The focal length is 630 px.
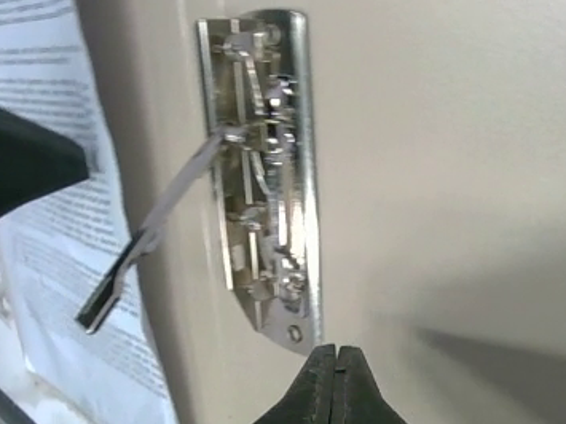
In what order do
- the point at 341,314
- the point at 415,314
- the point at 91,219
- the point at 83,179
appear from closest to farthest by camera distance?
the point at 415,314
the point at 341,314
the point at 83,179
the point at 91,219

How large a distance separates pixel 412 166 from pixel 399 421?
71mm

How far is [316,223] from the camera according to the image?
179 mm

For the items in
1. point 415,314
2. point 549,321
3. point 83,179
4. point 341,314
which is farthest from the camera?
point 83,179

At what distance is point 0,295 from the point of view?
0.435 metres

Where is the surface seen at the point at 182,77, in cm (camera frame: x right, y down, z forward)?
(-3.2, -4.4, 21.7)

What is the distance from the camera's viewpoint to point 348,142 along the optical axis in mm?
163

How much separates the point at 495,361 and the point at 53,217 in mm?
252

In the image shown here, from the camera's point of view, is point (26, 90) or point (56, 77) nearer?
point (56, 77)

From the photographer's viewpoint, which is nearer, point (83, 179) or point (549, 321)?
point (549, 321)

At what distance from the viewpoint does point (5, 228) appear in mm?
392

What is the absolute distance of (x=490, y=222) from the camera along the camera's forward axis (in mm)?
134

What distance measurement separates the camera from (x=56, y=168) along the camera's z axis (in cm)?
25.7

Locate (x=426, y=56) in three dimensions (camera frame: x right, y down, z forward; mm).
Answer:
(32, -34, 140)

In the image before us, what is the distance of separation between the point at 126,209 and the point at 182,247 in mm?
41

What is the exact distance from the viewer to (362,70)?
156 millimetres

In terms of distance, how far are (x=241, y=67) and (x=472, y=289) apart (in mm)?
96

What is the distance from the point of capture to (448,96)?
137 mm

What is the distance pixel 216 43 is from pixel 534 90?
0.107 m

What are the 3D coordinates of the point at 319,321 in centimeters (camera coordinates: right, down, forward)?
(1.1, 3.3, 18.6)

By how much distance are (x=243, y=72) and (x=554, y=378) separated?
0.400ft

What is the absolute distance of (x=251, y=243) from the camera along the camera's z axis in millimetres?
205

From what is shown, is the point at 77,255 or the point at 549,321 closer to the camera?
the point at 549,321
